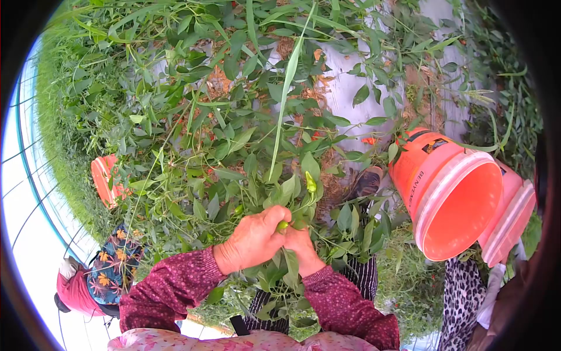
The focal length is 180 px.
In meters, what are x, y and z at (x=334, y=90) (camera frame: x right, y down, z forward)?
(0.173, -0.247, 0.470)

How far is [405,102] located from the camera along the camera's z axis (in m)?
0.46

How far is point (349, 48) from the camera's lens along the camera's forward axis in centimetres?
33.5

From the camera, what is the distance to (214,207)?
36.2 centimetres

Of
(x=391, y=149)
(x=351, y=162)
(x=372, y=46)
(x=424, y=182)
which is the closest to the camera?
(x=372, y=46)

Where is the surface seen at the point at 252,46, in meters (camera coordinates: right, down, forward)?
(-0.070, -0.391, 0.443)

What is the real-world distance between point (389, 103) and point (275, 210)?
0.40 m

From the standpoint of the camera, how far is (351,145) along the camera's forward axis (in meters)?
0.54

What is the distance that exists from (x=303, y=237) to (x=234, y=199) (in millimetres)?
195

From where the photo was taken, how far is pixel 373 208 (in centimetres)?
48.9

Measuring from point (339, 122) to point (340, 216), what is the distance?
0.21 meters

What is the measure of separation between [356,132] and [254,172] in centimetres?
33.6

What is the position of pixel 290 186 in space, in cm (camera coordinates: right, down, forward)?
(2.6, 2.2, 31.2)

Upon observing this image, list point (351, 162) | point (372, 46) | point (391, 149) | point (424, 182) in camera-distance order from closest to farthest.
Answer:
point (372, 46) → point (424, 182) → point (391, 149) → point (351, 162)

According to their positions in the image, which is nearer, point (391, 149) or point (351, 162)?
point (391, 149)

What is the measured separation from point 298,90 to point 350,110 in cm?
16.8

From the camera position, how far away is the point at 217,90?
0.56 m

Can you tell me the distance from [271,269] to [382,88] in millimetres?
568

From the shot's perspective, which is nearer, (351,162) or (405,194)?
(405,194)

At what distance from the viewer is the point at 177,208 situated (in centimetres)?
30.6

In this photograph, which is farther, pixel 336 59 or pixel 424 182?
pixel 336 59

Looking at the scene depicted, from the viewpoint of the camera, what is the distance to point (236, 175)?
13.37 inches

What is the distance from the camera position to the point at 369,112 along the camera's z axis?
46.7 cm
